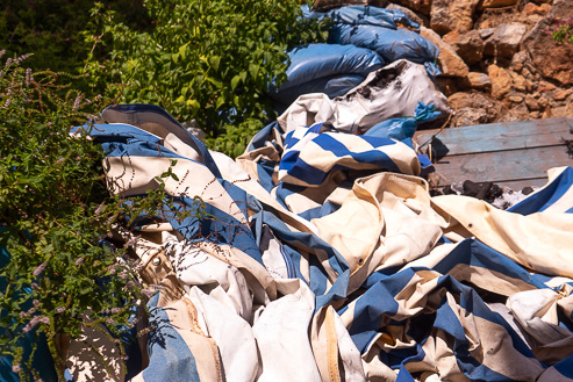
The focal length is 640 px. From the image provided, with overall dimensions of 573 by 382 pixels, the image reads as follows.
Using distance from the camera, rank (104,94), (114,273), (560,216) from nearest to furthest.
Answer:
(114,273) → (560,216) → (104,94)

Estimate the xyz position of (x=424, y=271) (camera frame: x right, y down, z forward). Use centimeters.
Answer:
(45, 26, 204)

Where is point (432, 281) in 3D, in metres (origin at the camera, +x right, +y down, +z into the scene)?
(0.46, 0.28, 1.98)

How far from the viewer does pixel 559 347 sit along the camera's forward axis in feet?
6.16

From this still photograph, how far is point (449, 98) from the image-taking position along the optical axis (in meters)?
3.69

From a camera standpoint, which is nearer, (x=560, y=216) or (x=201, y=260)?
(x=201, y=260)

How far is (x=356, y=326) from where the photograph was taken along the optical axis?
6.16 ft

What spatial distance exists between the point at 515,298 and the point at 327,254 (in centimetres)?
62

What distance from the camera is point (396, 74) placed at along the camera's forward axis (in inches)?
131

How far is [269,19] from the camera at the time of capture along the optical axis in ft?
10.5

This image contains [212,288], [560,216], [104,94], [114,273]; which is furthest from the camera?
[104,94]

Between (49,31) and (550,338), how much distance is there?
3.85 meters

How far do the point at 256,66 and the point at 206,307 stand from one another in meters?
1.52

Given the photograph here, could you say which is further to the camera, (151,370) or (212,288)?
(212,288)

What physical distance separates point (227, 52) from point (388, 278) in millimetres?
1468

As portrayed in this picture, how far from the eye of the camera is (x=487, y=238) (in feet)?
7.55

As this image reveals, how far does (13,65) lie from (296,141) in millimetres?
1294

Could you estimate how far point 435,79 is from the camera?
359cm

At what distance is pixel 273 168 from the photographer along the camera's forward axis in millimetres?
2805

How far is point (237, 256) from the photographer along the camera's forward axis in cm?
192

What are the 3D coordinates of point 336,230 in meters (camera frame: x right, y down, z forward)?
(0.18, 0.14, 2.27)

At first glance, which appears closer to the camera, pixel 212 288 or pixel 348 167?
pixel 212 288

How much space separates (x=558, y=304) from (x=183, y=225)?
1.17 meters
